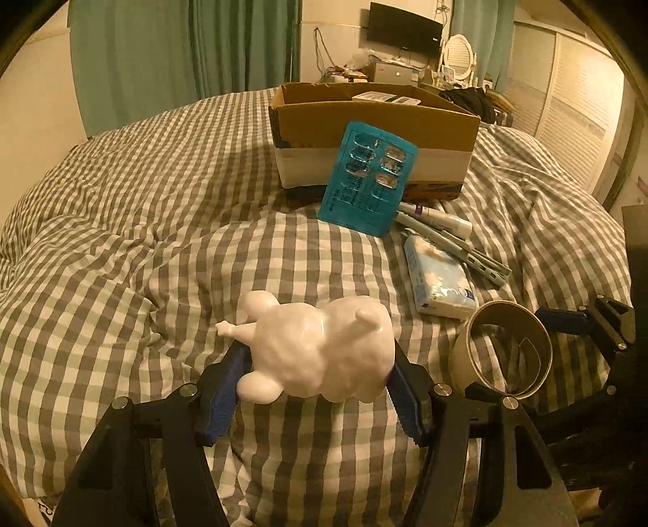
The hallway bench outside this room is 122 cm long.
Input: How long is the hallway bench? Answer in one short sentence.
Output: The hallway bench is 122 cm long.
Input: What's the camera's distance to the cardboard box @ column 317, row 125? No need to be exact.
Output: 189 millimetres
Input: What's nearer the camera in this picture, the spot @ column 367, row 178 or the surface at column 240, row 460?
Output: the surface at column 240, row 460
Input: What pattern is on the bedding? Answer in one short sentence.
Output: The bedding has a checked pattern.
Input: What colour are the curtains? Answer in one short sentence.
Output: The curtains are green.
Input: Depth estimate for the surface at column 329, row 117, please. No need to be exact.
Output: 183 millimetres
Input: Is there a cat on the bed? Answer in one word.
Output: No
